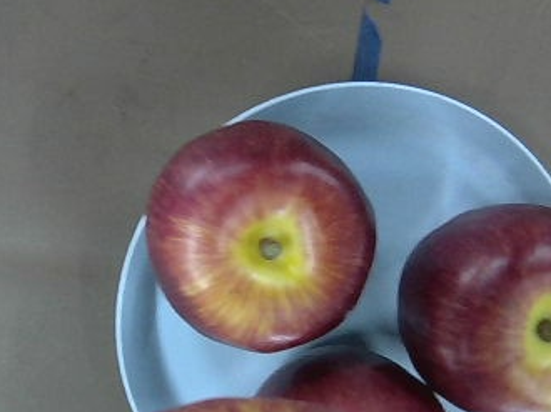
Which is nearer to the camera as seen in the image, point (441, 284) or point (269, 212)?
point (269, 212)

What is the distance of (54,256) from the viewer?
30.3cm

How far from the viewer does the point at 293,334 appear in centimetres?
24.4

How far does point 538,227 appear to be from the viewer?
260 millimetres

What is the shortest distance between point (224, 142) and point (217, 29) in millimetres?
73

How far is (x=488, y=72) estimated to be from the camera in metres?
0.320

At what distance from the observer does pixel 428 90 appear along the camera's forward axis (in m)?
0.317

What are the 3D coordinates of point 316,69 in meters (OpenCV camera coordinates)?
(0.016, -0.053, 0.311)

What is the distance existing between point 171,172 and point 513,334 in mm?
122

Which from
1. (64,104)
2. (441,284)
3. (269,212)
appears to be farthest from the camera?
(64,104)

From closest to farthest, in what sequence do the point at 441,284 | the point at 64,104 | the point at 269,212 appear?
the point at 269,212 → the point at 441,284 → the point at 64,104

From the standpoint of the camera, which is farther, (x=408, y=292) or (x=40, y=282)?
(x=40, y=282)

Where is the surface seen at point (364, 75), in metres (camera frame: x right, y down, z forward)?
(0.035, -0.051, 0.313)

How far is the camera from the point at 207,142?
0.828ft

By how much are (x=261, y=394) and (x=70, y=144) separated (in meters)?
0.122

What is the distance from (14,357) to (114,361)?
0.041 metres

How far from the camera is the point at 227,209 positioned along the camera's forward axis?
0.238 m

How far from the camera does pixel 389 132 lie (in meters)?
0.307

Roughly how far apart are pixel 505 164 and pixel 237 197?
123mm

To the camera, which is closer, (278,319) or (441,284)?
(278,319)

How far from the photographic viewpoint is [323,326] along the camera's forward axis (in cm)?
24.8

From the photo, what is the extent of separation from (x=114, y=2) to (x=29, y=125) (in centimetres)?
5.8

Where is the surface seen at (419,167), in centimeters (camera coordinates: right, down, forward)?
(5.6, -1.5, 31.3)
